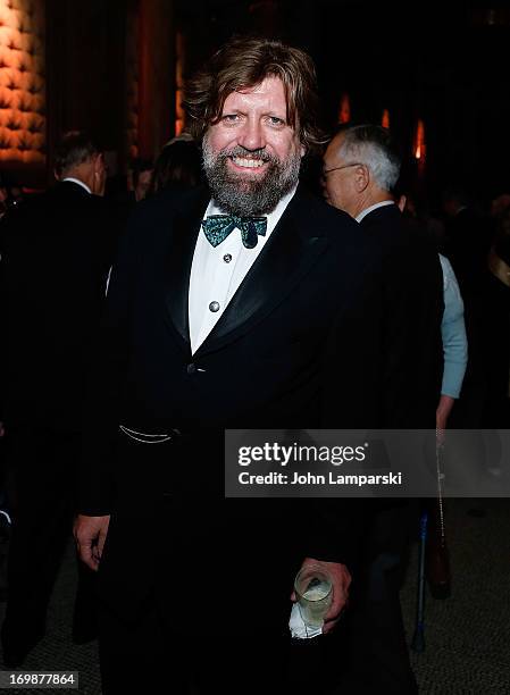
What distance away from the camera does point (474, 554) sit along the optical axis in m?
4.05

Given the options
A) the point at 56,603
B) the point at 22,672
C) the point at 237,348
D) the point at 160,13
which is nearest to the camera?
the point at 237,348

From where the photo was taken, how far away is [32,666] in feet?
9.51

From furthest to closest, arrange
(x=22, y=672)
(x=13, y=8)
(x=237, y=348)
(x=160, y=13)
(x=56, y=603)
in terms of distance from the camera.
(x=160, y=13) → (x=13, y=8) → (x=56, y=603) → (x=22, y=672) → (x=237, y=348)

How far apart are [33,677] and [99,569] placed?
3.89 ft

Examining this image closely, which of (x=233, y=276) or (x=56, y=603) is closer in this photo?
(x=233, y=276)

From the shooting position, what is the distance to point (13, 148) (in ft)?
24.9

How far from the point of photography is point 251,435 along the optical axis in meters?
1.72

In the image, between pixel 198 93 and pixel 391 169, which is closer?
pixel 198 93

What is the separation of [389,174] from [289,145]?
112cm

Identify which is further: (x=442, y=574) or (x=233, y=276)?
(x=442, y=574)

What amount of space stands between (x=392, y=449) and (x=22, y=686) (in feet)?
4.86

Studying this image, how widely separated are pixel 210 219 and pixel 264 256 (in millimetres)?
155

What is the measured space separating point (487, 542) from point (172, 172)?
253cm

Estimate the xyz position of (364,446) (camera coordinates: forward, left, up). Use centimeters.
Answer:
(176, -24, -22)

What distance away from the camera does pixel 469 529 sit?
4395mm

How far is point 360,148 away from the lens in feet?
9.39

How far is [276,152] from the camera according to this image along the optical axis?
1.80 m

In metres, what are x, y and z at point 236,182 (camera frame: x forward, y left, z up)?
(1.78, 0.04, 0.36)

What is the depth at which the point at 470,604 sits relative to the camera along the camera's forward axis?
350 centimetres

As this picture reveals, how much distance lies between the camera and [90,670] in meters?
2.88

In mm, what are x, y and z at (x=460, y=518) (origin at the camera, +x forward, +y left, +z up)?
(4551, -1159, -964)

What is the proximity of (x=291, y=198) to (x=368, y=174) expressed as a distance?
1.09m
